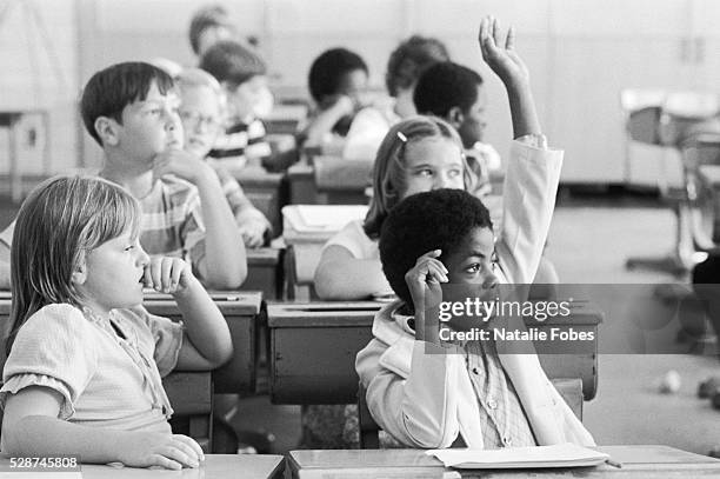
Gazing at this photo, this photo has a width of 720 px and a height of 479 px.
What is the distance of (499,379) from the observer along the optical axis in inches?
141

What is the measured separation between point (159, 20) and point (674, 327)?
8507mm

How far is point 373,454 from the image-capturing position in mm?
2917

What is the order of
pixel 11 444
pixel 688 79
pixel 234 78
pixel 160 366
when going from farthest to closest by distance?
1. pixel 688 79
2. pixel 234 78
3. pixel 160 366
4. pixel 11 444

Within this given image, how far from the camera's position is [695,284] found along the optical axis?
346 inches

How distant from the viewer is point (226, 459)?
9.67ft

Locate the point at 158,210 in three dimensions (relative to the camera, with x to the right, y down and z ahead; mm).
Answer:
(-455, -66, 5109)

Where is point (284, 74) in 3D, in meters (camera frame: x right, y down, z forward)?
(-0.58, -1.26, 17.37)

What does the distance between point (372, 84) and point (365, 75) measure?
477 centimetres

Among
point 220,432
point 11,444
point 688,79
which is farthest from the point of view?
point 688,79

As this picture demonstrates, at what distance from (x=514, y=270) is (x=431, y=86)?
10.6 feet

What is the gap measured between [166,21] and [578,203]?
3.40 m

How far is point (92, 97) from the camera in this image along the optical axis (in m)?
5.18

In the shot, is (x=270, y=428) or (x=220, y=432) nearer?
(x=220, y=432)

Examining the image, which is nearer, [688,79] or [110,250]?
[110,250]

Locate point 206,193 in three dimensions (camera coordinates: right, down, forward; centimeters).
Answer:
(-32, -10, 479)

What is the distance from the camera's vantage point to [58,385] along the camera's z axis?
3.03 m

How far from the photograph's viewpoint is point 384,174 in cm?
474

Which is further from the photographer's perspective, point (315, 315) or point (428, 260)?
point (315, 315)

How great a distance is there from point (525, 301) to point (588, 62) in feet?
43.8

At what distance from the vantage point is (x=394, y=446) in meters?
3.70

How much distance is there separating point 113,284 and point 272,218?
4.49m

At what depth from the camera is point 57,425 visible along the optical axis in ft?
9.74
